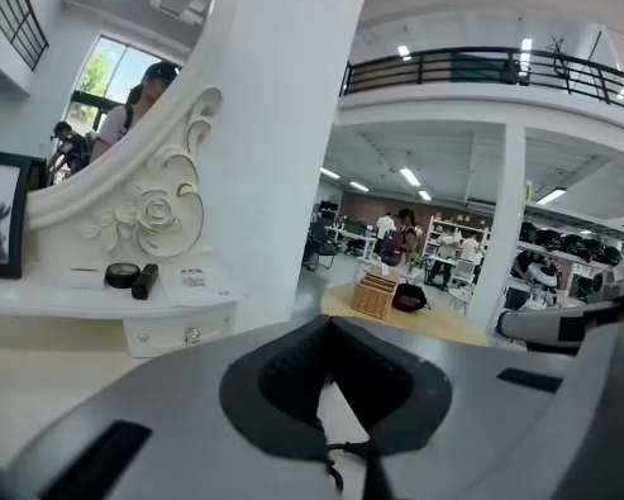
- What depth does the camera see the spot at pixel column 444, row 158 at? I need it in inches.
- About 107.9 in.
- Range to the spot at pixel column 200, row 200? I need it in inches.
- I'd say 12.2 in.
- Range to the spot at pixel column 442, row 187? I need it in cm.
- The spot at pixel column 442, row 187 sits about 403.2 cm away.
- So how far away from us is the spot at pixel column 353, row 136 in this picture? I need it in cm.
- Approximately 295.1 cm.
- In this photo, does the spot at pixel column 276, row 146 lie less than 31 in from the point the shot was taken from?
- yes
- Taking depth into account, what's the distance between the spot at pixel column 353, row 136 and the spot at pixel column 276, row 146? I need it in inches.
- Roughly 125.2 in in a straight line.
